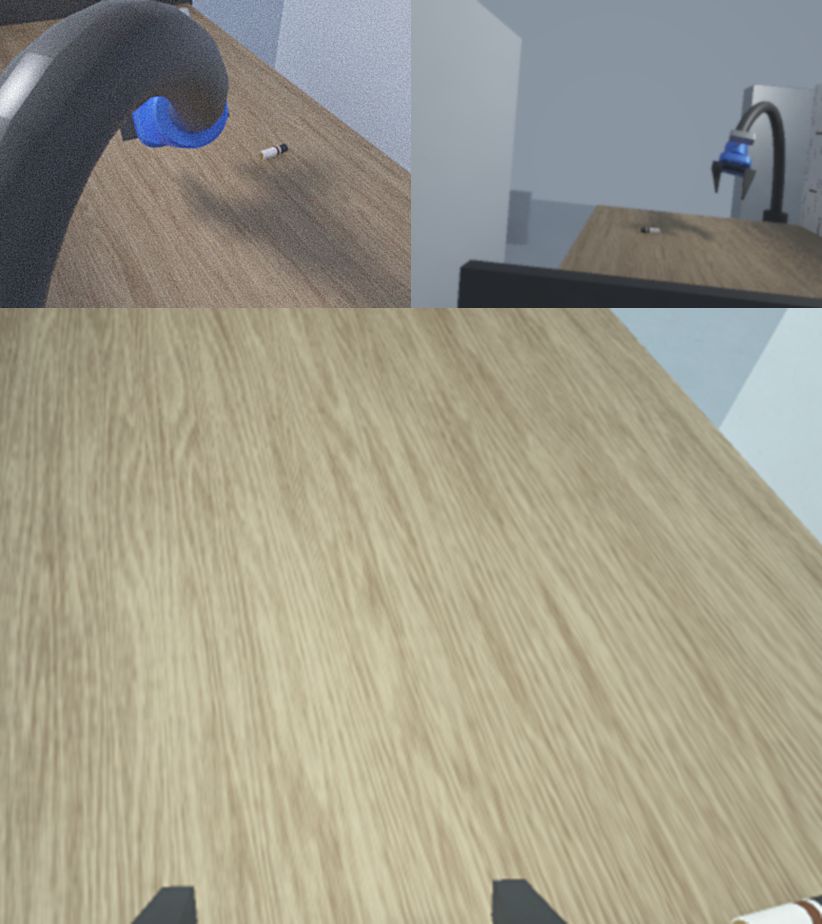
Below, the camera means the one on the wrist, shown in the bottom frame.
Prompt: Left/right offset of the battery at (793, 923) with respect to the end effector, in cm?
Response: It comes to 17.9 cm to the right.

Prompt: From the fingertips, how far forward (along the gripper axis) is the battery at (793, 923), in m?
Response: About 0.113 m.

